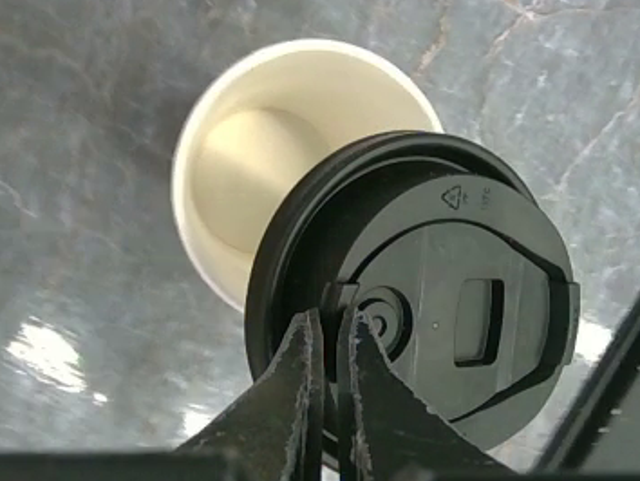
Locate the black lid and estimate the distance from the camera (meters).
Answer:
(414, 301), 0.159 meters

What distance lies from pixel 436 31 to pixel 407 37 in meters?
0.01

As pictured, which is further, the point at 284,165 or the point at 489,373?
the point at 284,165

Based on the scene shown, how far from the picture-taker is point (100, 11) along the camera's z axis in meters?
0.28

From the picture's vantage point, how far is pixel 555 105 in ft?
1.12

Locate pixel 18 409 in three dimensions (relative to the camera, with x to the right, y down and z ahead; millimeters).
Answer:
(-121, 68, 287)

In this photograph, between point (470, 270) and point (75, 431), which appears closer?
point (470, 270)

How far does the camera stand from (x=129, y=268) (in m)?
0.29

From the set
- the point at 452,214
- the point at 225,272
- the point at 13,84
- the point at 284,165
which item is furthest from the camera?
the point at 284,165

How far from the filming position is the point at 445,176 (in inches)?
6.25

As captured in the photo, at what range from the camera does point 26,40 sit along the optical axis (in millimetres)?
274

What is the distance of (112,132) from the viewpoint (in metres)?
0.29

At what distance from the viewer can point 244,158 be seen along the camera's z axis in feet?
0.98

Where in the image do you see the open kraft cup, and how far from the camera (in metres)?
(295,149), 0.305 metres

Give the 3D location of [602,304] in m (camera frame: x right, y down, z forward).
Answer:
(0.145, 0.033, 0.359)

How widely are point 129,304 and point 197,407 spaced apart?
5.4 cm

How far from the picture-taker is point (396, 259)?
6.10 inches

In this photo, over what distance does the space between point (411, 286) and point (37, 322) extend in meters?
0.19

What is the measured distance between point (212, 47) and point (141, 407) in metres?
0.15
